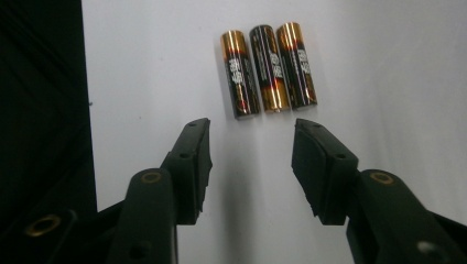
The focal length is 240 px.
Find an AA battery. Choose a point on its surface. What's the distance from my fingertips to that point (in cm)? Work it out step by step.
Where the fingertips would meet: pixel (252, 145), depth ≈ 11.2 cm
AA battery: pixel (302, 95), depth ≈ 13.2 cm
Forward = object depth - fingertip depth = 13.2 - 11.2 = 2.0 cm
Right of the fingertips ≈ 2.9 cm
Down from the fingertips ≈ -2.7 cm
Distance = √(forward² + right² + down²) = √(2.0² + 2.9² + (-2.7)²) = 4.4 cm
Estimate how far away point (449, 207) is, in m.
0.14
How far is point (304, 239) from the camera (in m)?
0.14
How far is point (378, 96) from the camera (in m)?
0.15
